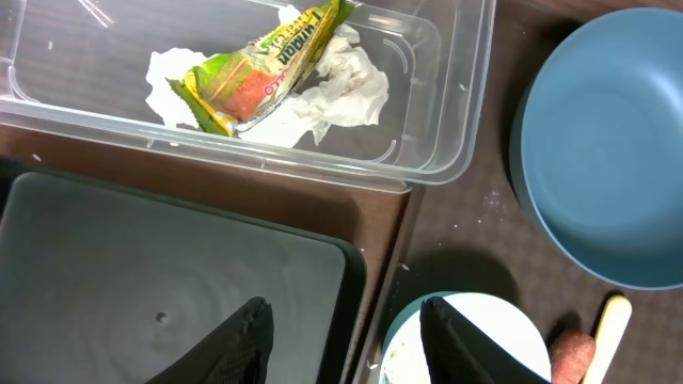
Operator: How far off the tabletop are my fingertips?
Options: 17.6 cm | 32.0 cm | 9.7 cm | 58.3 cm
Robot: 17.6 cm
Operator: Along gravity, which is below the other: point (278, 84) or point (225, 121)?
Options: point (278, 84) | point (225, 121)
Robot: point (278, 84)
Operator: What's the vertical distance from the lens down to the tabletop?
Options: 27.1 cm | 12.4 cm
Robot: 27.1 cm
